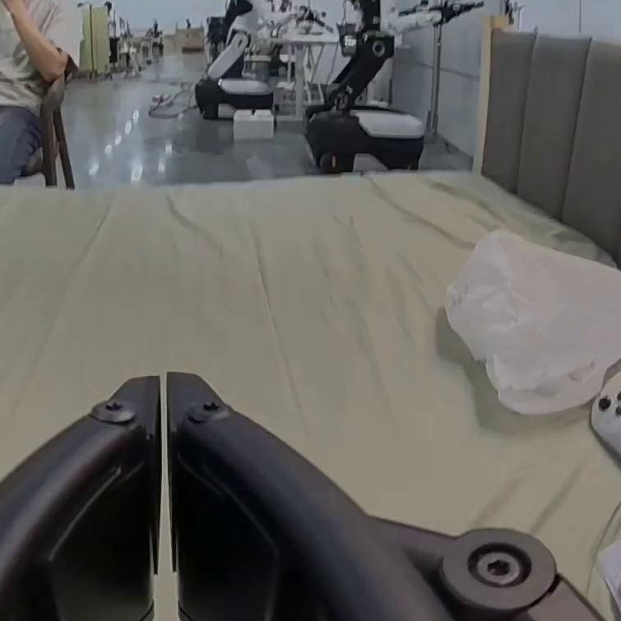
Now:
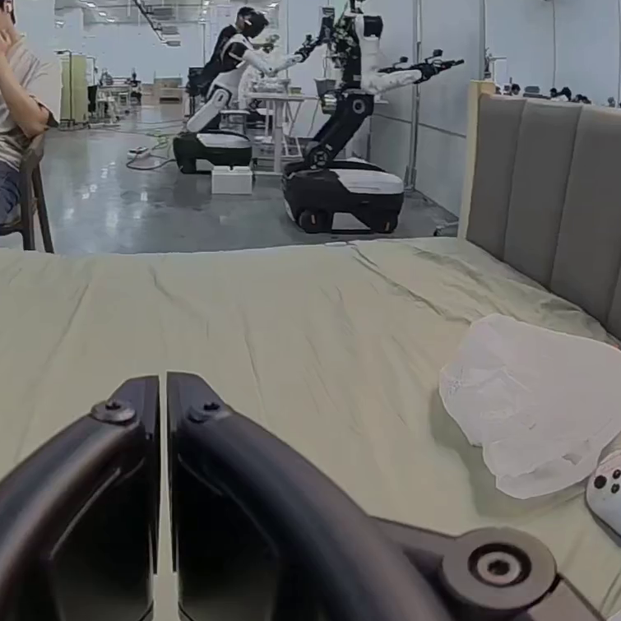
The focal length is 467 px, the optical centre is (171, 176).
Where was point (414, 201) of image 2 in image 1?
[435, 146]
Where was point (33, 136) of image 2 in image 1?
[53, 79]
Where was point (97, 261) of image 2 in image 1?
[116, 192]
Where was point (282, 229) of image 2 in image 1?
[303, 171]
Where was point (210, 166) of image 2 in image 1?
[232, 111]
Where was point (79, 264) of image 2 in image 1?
[98, 195]
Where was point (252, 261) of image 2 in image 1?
[268, 191]
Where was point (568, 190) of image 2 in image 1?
[579, 122]
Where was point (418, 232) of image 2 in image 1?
[435, 169]
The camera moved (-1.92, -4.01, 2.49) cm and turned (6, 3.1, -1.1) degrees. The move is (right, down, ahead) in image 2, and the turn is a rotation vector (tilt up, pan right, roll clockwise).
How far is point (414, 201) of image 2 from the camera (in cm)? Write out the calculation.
Same point in image 1: (435, 146)
Lens distortion: too large to triangulate
Estimated depth ≈ 311.3 cm
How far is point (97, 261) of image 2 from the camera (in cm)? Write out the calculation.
Same point in image 1: (116, 192)
Lens distortion: small
With the camera's turn undone = (116, 192) rotated by (-6, -3.1, 1.1) degrees = (89, 240)
Shift in y = 240 - 261 = -21 px
Pixels from centre = 240 - 176 = 64 px
Depth = (focal length * move down - pixels from centre * move ahead) / shift = (467 * (-4.01) - 64 * 2.49) / (-21) = (-1872.67 - 159.36) / (-21) = -2032.03 / (-21) = 96.8 cm
